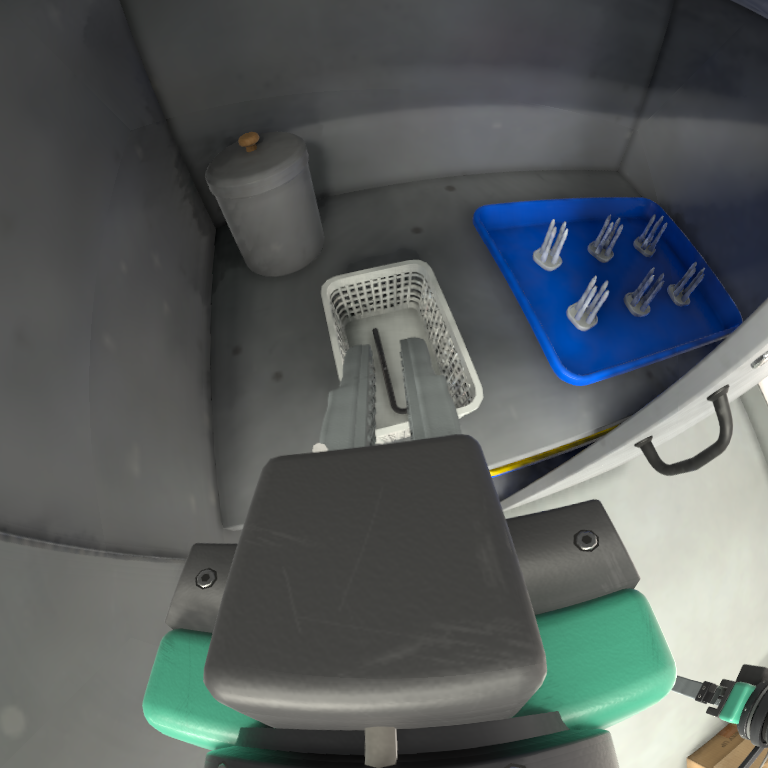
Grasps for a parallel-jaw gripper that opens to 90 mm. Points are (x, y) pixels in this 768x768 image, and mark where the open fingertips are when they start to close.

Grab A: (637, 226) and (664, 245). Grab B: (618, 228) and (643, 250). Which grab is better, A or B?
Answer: A

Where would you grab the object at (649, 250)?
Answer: [[638, 226], [663, 244]]

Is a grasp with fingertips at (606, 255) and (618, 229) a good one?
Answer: Yes

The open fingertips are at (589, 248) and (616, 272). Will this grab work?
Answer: No

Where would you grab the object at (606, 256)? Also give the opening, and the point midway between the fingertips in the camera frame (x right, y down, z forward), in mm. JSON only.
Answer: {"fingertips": [[592, 230], [621, 248]], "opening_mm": 45, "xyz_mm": [284, -184, 395]}

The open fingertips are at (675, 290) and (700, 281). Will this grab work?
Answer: Yes

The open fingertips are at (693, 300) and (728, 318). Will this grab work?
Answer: No

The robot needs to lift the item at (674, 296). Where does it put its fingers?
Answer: [[675, 273], [699, 296]]

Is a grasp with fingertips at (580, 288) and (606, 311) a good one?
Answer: Yes

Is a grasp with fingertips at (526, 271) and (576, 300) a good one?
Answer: No

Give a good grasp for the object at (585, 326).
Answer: [[576, 291], [604, 315]]

